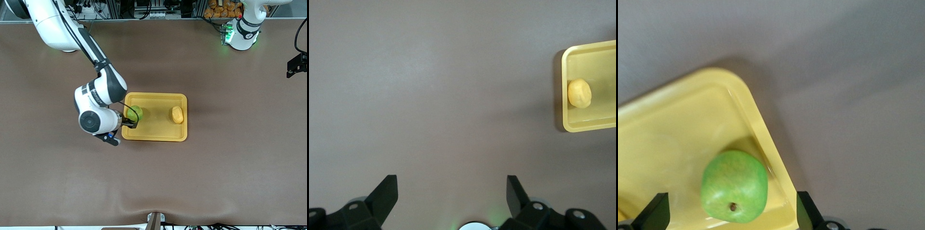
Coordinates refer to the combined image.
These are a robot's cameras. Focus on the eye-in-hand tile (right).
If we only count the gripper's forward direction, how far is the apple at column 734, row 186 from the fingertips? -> 5.5 centimetres
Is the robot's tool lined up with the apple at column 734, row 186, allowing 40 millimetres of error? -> yes
